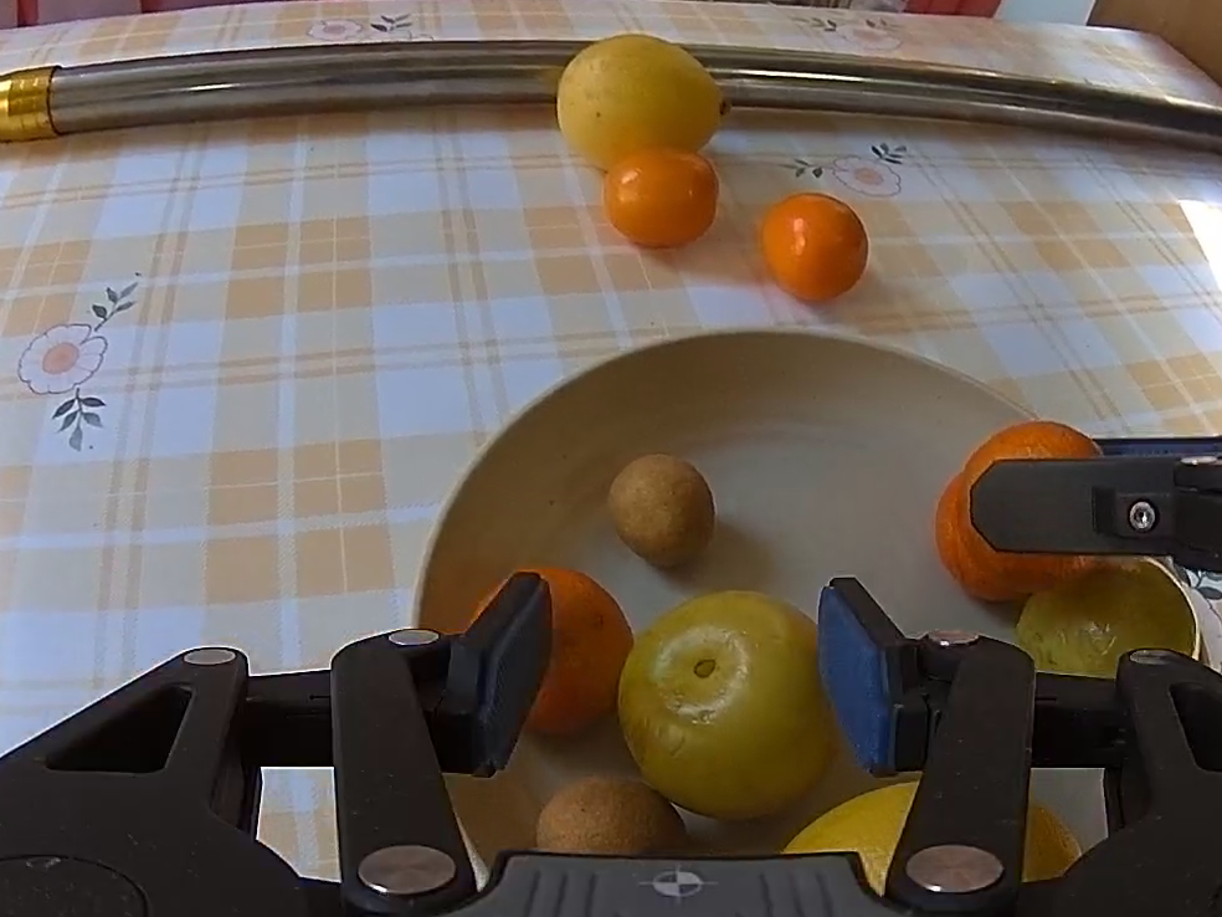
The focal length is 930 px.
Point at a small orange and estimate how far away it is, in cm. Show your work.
Pixel: (810, 239)
Opposite edges: (790, 196), (839, 293)
Apparent span = √((839 - 790)² + (293 - 196)²) = 109 px
Real span ≈ 3.6 cm
Distance from the camera = focal length · real span / apparent span = 930 · 3.6 / 109 = 30.7 cm
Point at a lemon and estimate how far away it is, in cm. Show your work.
Pixel: (631, 93)
Opposite edges: (557, 113), (714, 81)
Apparent span = √((714 - 557)² + (113 - 81)²) = 160 px
Real span ≈ 6.0 cm
Distance from the camera = focal length · real span / apparent span = 930 · 6.0 / 160 = 34.9 cm
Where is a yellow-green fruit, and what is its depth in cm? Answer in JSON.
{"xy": [728, 721], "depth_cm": 15.5}
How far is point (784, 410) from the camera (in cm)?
26.4
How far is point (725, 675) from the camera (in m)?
0.159
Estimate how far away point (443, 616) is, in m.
0.186
